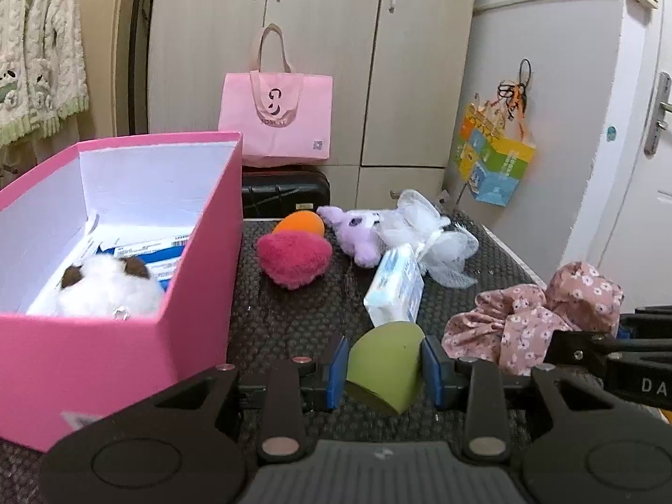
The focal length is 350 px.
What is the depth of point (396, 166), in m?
1.22
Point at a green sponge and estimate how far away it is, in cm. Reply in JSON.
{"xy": [385, 364], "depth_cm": 14.1}
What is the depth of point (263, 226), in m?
0.39
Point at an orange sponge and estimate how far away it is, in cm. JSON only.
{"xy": [300, 222], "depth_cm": 32.9}
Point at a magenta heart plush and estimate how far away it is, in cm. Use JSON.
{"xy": [294, 258], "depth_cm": 28.3}
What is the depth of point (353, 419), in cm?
19.5
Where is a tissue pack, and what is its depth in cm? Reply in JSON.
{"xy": [395, 286], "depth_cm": 25.3}
